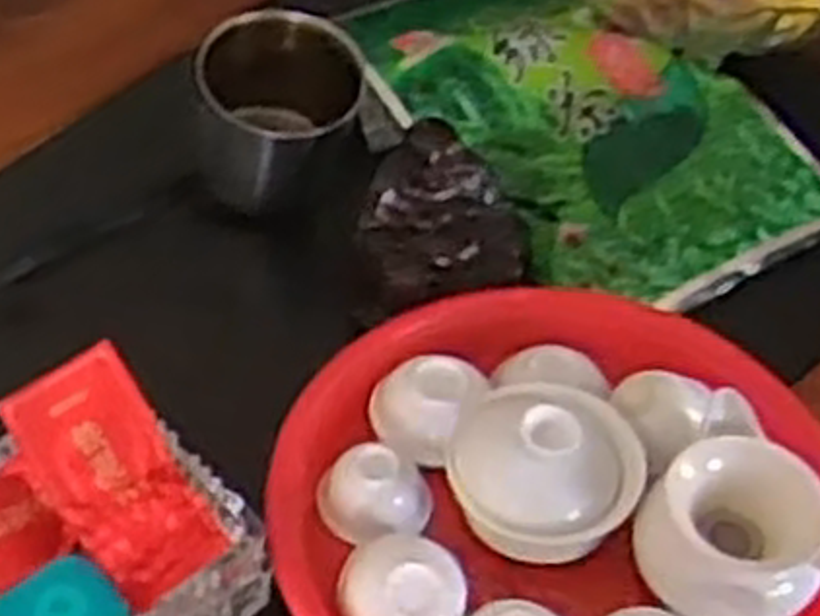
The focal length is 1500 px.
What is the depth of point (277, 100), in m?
0.783
